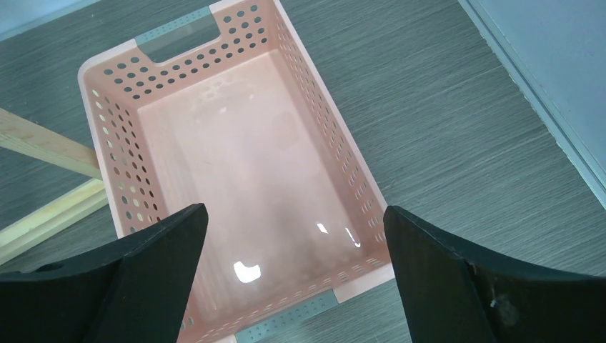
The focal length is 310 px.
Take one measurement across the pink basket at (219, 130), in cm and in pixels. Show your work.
Actual size ≈ 20.9 cm
Edge pixels: (116, 226), (343, 121)
Size in pixels = √((343 − 116)² + (226 − 121)²) = 250 px
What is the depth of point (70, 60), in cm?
40.9
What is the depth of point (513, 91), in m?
0.342
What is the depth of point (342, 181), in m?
0.330
